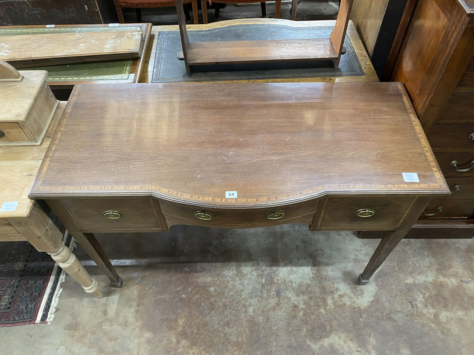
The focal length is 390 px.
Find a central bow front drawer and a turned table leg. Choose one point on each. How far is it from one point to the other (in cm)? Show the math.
Central bow front drawer: at (236, 215), depth ≈ 126.8 cm
Turned table leg: at (54, 246), depth ≈ 136.5 cm
Offset across the image ≈ 65.6 cm
Depth offset = 136.5 - 126.8 = 9.7 cm
Distance = √(offset across the image² + depth offset²) = √(65.6² + 9.7²) = 66.3 cm
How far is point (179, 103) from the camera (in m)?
1.460
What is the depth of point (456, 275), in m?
1.819
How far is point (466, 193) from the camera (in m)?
1.682
